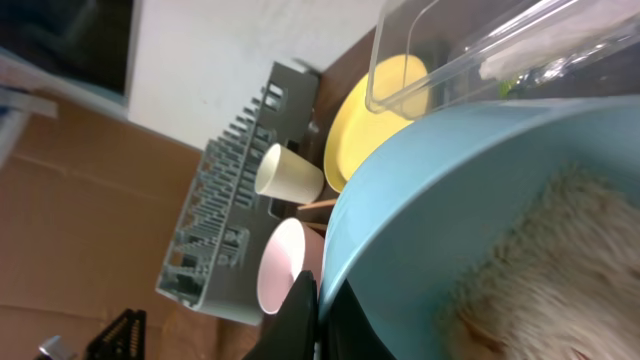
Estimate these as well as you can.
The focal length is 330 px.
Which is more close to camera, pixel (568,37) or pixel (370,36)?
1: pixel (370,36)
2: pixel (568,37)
2
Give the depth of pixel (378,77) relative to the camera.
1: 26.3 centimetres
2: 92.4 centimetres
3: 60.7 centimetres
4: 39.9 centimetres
1
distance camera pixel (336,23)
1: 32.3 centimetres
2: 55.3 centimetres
2
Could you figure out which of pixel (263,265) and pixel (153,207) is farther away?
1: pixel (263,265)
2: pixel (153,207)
2
